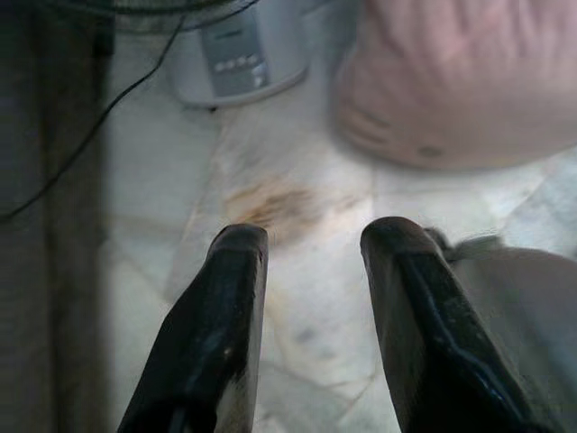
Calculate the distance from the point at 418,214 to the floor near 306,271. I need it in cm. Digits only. 21
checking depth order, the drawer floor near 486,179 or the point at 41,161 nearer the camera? Not in the image
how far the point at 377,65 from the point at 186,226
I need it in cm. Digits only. 43
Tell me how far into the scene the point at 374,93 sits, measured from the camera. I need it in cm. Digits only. 41
